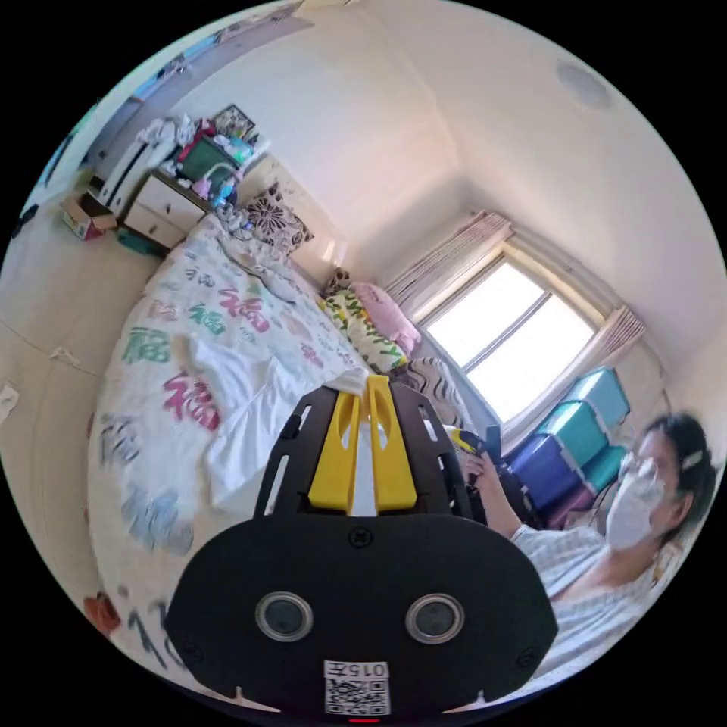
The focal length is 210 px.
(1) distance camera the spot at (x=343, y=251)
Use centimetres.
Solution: 201.2
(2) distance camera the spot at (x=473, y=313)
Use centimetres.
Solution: 208.5
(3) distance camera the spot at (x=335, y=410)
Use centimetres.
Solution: 9.7
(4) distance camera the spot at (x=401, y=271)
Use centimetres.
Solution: 229.3
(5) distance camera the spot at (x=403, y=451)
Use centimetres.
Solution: 7.7
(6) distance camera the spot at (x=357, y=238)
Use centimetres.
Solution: 200.0
